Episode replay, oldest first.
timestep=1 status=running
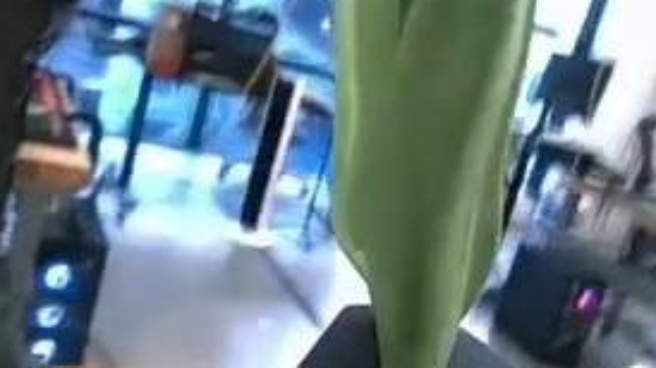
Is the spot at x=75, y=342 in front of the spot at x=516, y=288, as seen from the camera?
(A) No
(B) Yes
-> B
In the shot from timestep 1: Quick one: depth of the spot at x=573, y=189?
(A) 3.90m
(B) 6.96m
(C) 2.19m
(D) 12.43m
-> A
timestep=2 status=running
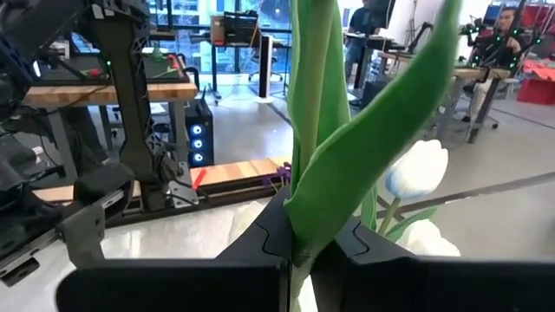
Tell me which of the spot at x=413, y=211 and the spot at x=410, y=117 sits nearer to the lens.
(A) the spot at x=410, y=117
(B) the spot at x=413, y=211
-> A
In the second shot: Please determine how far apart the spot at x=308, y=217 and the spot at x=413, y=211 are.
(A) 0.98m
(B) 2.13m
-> B
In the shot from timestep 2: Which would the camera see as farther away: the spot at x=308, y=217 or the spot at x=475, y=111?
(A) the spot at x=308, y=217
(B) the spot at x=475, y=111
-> B
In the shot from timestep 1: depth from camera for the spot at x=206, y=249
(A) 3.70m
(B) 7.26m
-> A
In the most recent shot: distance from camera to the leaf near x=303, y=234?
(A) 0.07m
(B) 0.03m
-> A
